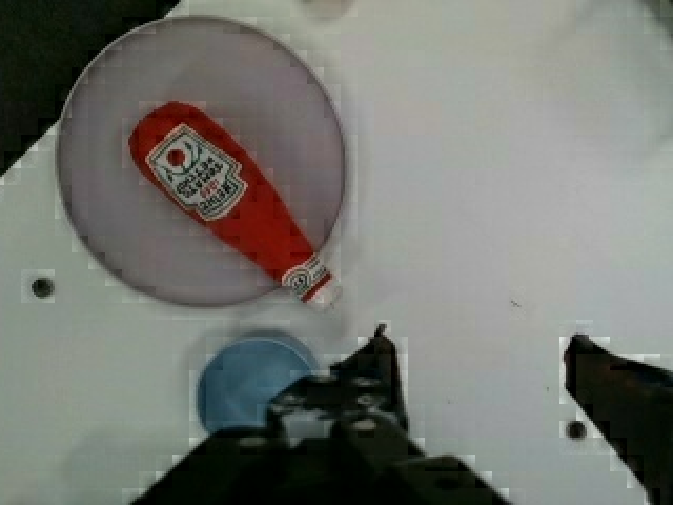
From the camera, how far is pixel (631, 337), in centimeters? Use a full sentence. The camera is separated from pixel (631, 337) by 57.8 centimeters.
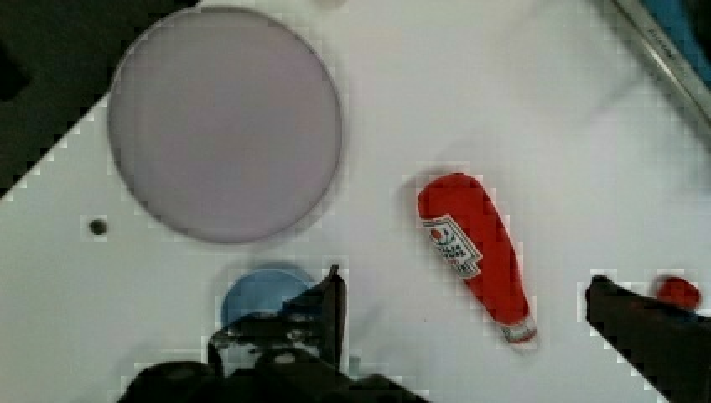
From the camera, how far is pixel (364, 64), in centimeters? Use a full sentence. The camera is separated from pixel (364, 64) by 56.4 centimeters.
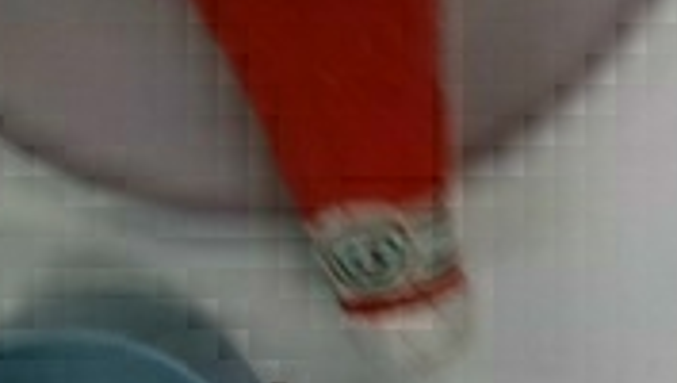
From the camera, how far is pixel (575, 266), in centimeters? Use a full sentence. The camera is separated from pixel (575, 266) by 32.6 centimeters.
